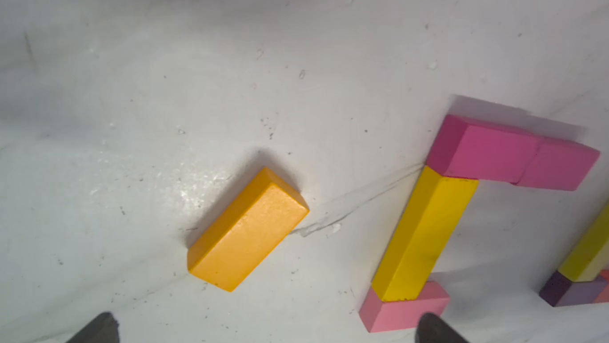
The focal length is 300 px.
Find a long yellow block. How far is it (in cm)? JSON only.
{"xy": [442, 194], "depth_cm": 16.8}
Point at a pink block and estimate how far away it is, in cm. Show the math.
Pixel: (382, 315)
Endpoints: (359, 311), (448, 301)
Size in pixels = sqrt((448 - 359)^2 + (311 - 301)^2) = 90 px
Physical size ≈ 6.6 cm
Distance = focal length * physical size / size in pixels = 300 * 6.6 / 90 = 22.0 cm
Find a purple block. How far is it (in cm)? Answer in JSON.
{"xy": [563, 292], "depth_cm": 26.6}
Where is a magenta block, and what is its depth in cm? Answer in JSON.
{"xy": [557, 170], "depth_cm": 18.2}
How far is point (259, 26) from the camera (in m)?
0.117
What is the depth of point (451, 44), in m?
0.142
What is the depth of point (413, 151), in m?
0.165
